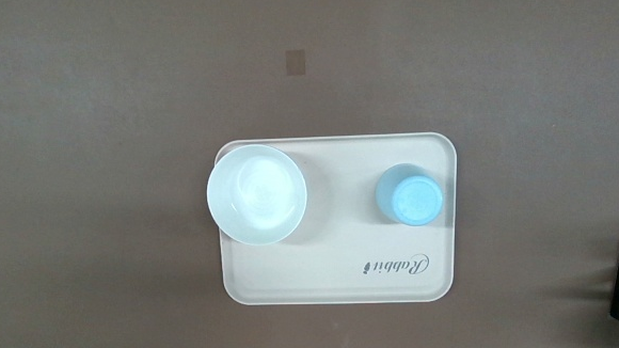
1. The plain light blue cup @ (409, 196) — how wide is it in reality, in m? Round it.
0.06m
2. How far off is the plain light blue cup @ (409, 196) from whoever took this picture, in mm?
434mm
